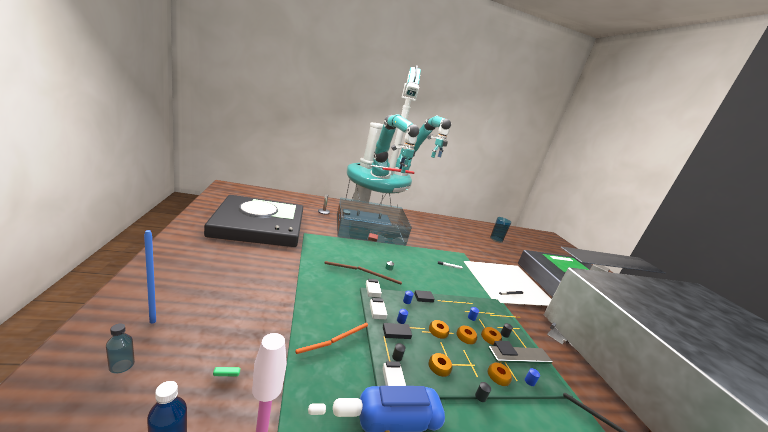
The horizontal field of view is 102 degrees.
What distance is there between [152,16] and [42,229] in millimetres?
1811

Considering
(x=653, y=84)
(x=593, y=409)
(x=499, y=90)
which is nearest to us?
(x=593, y=409)

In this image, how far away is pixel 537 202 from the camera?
3956 mm

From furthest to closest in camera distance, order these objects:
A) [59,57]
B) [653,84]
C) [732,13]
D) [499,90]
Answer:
[499,90], [653,84], [732,13], [59,57]

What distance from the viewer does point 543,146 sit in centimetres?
387.1

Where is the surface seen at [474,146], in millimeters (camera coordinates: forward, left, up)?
(3713, -1083, 832)

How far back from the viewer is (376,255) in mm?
1515

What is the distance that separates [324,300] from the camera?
112.2cm

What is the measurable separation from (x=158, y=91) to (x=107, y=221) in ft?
3.971

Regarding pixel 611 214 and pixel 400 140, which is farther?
pixel 611 214

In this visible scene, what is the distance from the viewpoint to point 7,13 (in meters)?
1.358

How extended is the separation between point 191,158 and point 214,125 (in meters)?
0.437

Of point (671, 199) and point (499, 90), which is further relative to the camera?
point (499, 90)

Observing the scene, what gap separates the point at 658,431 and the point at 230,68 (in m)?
3.675

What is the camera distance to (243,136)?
10.584ft

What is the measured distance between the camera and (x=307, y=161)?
344.3 centimetres

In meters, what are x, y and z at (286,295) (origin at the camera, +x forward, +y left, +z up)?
(1.112, 0.349, -0.285)

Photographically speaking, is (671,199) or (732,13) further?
(732,13)

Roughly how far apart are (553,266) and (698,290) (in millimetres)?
567

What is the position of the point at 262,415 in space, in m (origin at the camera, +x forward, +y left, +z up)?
(0.557, 0.218, -0.358)

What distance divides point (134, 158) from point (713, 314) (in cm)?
360.6

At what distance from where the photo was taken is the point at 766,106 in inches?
59.12

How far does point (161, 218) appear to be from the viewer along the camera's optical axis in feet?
9.119
